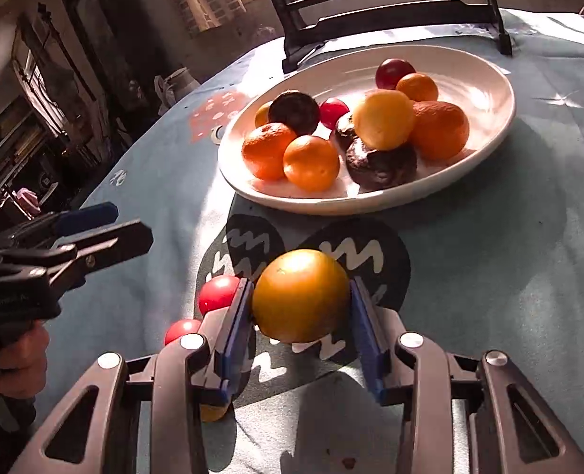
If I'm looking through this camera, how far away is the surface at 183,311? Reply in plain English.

That's 191 millimeters.

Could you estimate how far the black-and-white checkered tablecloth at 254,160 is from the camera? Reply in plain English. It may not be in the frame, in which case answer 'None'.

None

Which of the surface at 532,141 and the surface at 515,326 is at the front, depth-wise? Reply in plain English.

The closer one is the surface at 515,326.

